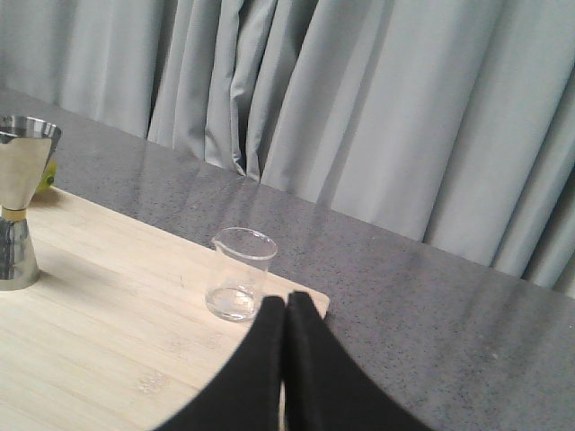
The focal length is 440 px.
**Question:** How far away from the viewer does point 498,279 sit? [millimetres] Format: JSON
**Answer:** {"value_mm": 672}

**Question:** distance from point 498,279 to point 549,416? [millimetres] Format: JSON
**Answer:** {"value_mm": 302}

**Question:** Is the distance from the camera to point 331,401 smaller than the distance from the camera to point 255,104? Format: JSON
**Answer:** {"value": true}

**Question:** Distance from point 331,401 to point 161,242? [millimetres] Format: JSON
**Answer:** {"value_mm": 395}

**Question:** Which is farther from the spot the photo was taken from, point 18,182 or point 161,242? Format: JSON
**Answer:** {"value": "point 161,242"}

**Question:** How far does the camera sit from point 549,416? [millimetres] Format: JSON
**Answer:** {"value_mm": 393}

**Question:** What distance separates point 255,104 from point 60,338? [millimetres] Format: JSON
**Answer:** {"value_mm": 525}

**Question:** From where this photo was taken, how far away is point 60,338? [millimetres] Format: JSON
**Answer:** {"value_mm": 286}

